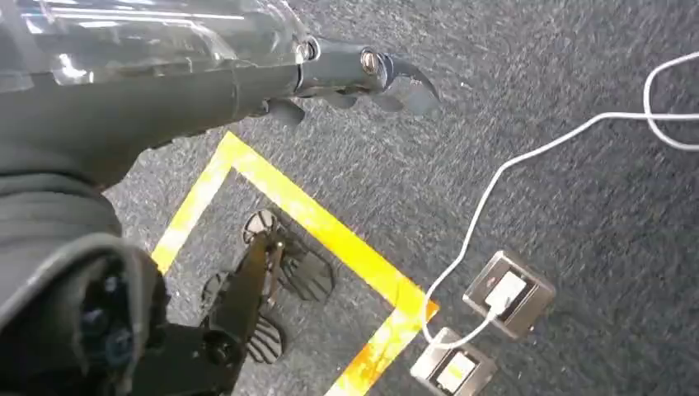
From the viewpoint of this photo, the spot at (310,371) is 880 mm away.
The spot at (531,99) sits 739 mm from the camera.
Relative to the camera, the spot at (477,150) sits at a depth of 767 mm.
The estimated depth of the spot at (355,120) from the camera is 820 mm.
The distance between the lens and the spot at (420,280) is 804 mm.
